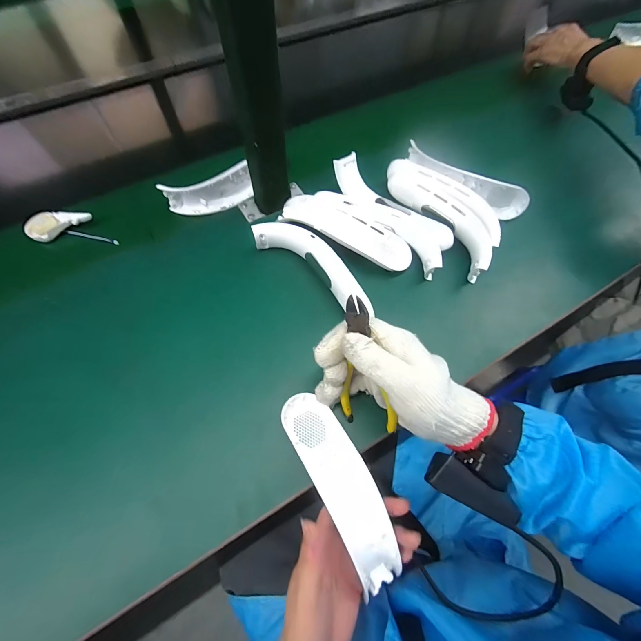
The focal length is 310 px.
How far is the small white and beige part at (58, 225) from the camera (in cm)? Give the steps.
Endpoints: (25, 222), (90, 221)
True size ≈ 9.5 cm
Apparent size = sqrt((90 - 25)^2 + (222 - 221)^2) = 65 px
Distance = focal length * true size / apparent size = 310 * 9.5 / 65 = 45.3 cm
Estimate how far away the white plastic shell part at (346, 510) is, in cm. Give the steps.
Endpoints: (300, 392), (390, 582)
True size ≈ 21.3 cm
Apparent size = sqrt((390 - 300)^2 + (582 - 392)^2) = 210 px
Distance = focal length * true size / apparent size = 310 * 21.3 / 210 = 31.4 cm
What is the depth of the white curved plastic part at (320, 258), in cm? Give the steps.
Endpoints: (250, 226), (374, 313)
True size ≈ 19.6 cm
Apparent size = sqrt((374 - 250)^2 + (313 - 226)^2) = 151 px
Distance = focal length * true size / apparent size = 310 * 19.6 / 151 = 40.2 cm
